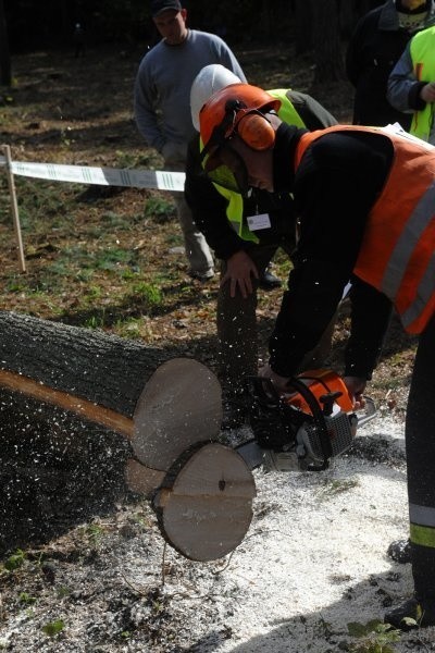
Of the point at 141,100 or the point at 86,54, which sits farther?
the point at 86,54

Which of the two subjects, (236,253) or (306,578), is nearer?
(306,578)

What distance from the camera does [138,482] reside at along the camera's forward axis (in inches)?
136

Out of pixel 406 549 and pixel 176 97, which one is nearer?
pixel 406 549

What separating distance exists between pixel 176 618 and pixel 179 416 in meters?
0.76

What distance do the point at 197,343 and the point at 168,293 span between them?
3.26 feet

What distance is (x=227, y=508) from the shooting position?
3.32 m

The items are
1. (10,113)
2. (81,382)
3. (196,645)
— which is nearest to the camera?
(196,645)

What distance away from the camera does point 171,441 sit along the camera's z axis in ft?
10.9

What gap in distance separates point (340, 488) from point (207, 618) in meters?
1.05

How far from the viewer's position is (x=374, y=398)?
16.7ft

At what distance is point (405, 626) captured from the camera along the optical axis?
3115mm

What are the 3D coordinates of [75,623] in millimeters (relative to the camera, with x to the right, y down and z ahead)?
(-535, 1117, 3443)

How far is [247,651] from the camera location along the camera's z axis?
3.19 m

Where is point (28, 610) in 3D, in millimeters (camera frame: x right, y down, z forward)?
(-735, 1103, 3557)

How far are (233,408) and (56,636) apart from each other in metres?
1.73

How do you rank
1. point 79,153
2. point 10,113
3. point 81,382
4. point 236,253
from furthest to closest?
point 10,113 > point 79,153 > point 236,253 > point 81,382

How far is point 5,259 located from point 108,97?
8.78 meters

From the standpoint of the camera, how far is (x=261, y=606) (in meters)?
3.42

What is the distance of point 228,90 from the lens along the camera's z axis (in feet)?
10.2

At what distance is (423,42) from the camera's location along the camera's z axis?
5.14 meters

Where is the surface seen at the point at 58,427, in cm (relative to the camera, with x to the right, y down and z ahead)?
(-73, 46, 418)

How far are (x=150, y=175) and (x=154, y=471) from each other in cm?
413
